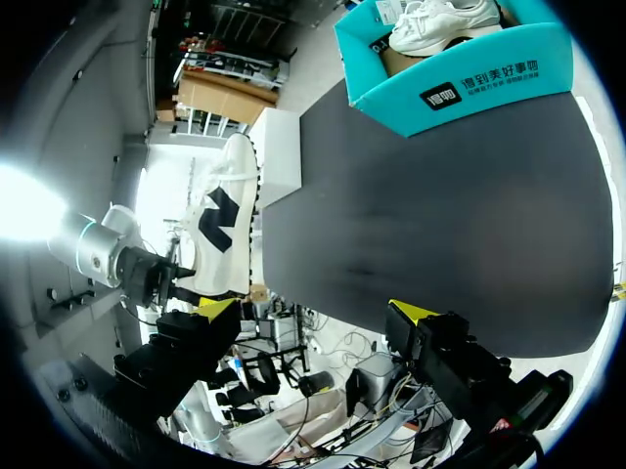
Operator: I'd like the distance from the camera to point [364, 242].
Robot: It's 46 cm away.
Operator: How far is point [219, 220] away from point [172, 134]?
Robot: It's about 536 cm.
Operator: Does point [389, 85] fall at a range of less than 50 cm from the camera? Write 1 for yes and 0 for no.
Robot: 1
